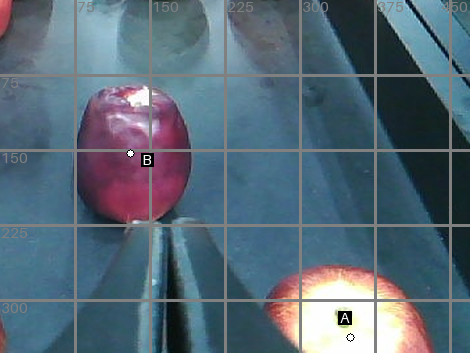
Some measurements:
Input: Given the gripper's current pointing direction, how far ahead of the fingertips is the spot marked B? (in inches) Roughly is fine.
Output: 10
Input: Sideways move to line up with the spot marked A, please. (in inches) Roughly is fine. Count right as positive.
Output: 3
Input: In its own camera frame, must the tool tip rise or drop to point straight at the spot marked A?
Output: down
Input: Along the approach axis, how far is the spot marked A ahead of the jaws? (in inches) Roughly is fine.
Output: 5
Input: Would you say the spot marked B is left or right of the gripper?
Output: left
